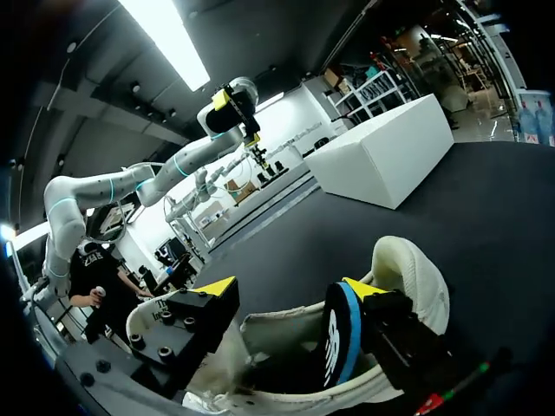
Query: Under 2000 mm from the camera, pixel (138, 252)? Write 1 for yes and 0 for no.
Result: 0
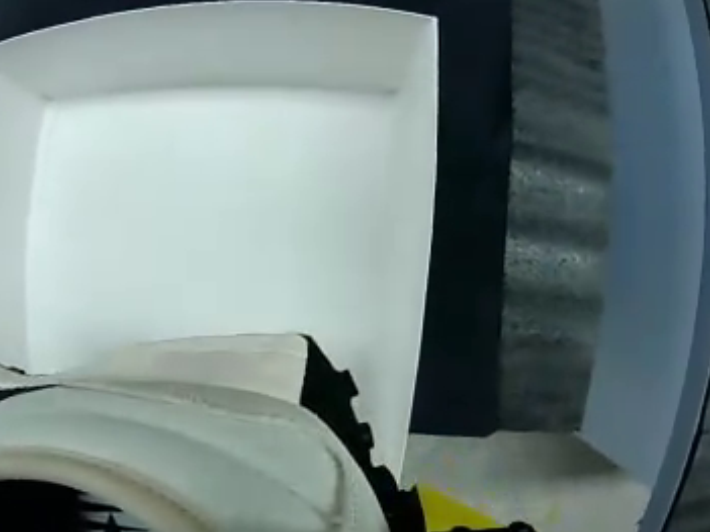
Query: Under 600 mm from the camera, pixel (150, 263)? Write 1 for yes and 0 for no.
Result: 1
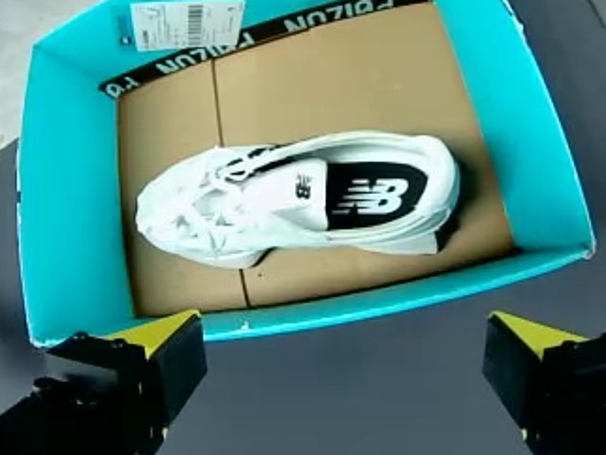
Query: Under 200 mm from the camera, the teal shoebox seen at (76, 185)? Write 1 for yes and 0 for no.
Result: 0
